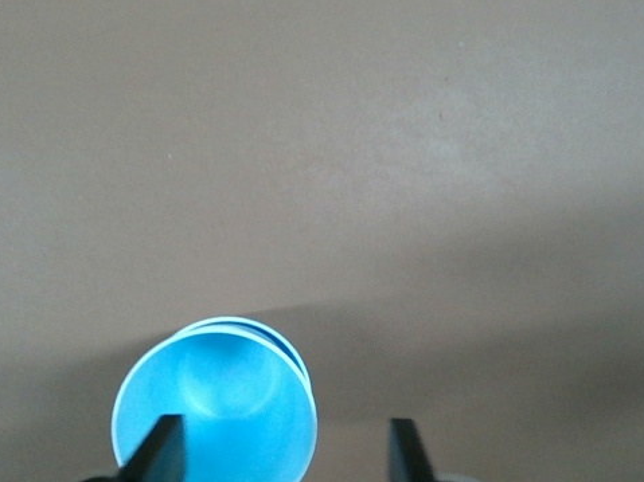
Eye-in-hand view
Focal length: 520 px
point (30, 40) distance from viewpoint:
292 millimeters
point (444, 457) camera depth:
326 millimeters
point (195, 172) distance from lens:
305 millimeters
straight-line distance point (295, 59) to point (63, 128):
139 millimeters
